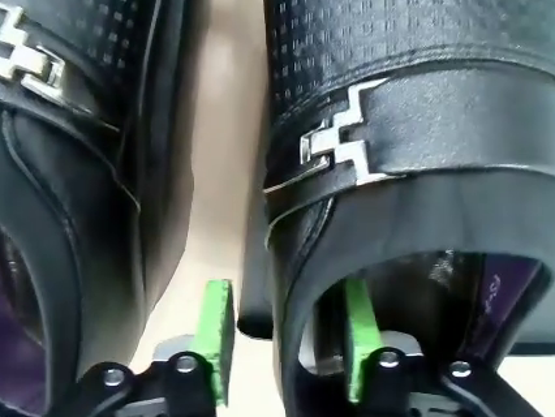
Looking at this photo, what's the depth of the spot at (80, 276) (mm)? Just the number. 122
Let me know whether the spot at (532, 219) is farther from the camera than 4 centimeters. Yep.
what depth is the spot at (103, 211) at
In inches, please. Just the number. 5.0
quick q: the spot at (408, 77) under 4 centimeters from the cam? Nope.
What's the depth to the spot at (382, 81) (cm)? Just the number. 9.8
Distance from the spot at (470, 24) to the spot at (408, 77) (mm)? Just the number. 20
